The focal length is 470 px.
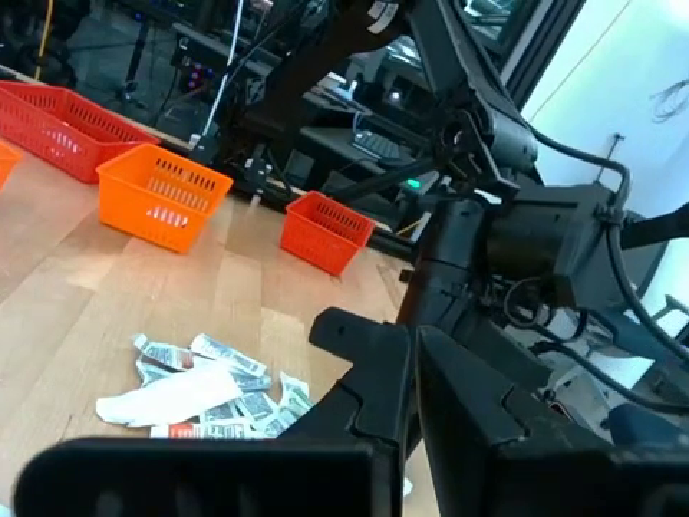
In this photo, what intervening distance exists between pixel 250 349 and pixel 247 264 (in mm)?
163

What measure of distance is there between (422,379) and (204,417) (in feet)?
0.823

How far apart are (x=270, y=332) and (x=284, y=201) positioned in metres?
0.368

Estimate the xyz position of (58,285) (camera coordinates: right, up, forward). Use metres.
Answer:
(-0.225, -0.021, 0.368)

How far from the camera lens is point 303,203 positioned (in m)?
0.679

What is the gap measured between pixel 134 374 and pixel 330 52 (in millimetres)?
423

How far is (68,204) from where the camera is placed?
0.483 m

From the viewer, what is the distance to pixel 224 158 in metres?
0.720

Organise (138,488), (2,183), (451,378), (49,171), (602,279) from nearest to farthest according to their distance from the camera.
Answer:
(138,488)
(451,378)
(602,279)
(2,183)
(49,171)

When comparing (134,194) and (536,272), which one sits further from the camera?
(134,194)

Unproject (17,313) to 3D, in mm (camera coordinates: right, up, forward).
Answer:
(-225, -38, 324)

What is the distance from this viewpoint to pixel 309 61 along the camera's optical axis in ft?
1.891

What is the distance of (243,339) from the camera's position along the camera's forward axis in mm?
414

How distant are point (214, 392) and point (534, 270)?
0.228 metres

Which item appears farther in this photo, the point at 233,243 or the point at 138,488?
the point at 233,243

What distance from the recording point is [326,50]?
557mm

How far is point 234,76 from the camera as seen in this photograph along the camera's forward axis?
70.5 cm

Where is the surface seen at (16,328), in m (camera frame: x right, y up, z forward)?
(-0.218, -0.046, 0.311)

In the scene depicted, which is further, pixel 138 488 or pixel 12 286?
pixel 12 286

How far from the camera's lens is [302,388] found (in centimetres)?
38.5

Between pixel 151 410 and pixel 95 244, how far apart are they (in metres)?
0.217

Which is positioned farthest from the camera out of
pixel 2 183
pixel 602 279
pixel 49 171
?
pixel 49 171

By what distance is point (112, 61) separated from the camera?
2.469 meters
